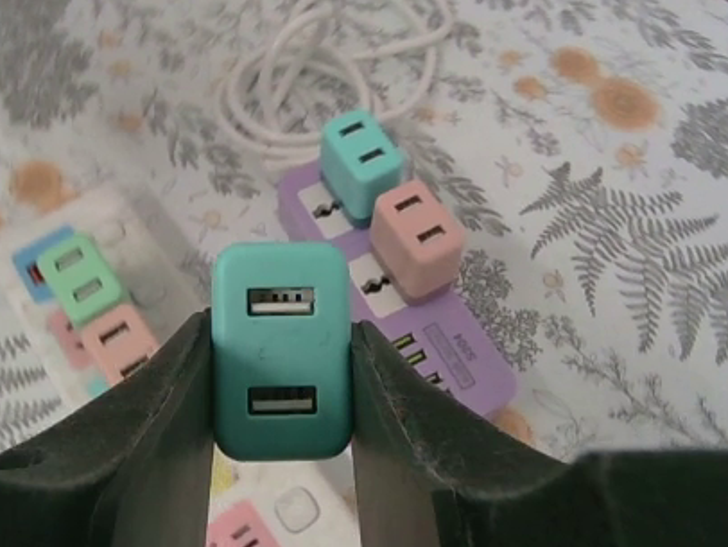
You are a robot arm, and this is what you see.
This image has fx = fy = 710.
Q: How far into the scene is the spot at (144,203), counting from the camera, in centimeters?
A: 39.7
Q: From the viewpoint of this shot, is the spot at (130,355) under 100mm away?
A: nope
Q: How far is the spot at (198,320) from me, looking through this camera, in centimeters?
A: 13.1
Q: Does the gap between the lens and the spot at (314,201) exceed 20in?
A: nope
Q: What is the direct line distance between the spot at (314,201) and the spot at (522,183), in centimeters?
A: 12.9
